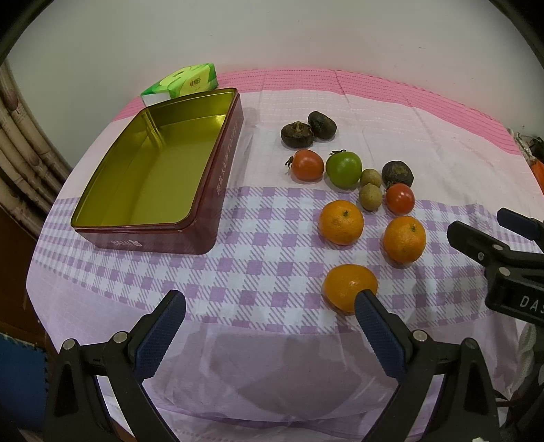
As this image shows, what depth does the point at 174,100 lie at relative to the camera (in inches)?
10.84

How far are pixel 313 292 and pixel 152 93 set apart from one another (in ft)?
1.358

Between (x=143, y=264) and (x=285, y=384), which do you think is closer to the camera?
(x=285, y=384)

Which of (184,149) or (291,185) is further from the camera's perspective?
(184,149)

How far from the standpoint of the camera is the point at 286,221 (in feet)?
0.639

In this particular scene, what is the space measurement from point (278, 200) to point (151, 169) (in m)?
0.188

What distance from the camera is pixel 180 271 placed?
17.8 centimetres

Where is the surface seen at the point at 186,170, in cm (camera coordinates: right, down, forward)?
(-10.6, -6.3, 24.5)

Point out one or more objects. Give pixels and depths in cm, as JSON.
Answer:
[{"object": "green tissue pack", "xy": [184, 84], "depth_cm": 30.3}, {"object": "green tomato", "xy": [343, 169], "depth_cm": 19.2}, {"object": "empty maroon toffee tin", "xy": [217, 180], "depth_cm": 19.2}]

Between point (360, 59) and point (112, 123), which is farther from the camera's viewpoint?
point (112, 123)

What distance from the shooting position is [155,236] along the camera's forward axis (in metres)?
0.155

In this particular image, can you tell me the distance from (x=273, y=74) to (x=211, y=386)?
1.772ft

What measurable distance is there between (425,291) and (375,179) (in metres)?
0.118

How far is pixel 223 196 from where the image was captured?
0.701 feet

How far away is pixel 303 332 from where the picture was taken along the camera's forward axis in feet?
0.459

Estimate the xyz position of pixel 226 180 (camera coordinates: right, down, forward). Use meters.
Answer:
(-0.049, -0.045, 0.224)

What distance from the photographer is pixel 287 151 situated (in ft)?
0.811

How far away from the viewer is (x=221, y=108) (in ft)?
0.963
